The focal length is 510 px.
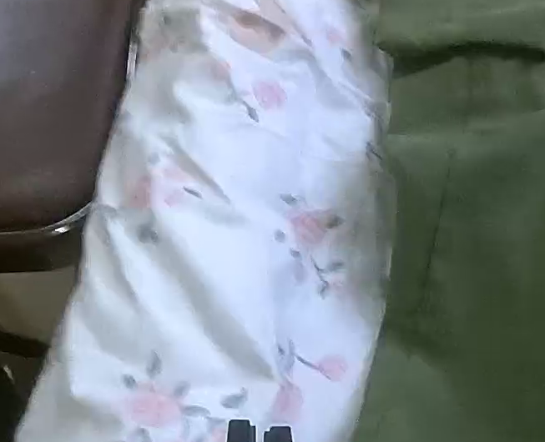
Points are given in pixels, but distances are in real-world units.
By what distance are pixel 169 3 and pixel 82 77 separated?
0.079 m

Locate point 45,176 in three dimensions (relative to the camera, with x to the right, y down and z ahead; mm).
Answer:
(-131, -30, 279)

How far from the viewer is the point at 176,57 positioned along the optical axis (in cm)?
28.7

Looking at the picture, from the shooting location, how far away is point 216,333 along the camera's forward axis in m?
0.206

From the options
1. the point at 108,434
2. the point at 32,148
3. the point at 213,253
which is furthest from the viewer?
the point at 32,148

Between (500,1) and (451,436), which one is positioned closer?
(451,436)

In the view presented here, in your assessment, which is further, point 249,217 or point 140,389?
point 249,217

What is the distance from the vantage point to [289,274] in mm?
238

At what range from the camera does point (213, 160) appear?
0.809 feet

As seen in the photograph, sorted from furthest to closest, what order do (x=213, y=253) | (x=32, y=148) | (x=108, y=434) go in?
(x=32, y=148), (x=213, y=253), (x=108, y=434)

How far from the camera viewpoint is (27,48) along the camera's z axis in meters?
0.319

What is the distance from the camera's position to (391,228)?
0.275m

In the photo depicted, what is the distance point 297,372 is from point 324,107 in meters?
0.158

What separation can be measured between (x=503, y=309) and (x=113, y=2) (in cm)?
33.6

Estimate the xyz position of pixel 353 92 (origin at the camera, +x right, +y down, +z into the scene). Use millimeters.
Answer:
(50, -81, 314)

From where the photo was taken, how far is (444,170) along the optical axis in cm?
25.6

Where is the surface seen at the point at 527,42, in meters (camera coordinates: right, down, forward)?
(0.172, -0.129, 0.309)

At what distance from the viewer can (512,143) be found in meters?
0.250

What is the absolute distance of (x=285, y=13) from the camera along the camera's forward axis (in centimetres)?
31.1

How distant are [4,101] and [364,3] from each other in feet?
0.859

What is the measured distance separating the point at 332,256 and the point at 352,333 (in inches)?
1.56

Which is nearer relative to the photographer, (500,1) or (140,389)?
(140,389)

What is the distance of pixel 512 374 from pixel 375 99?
18.8cm
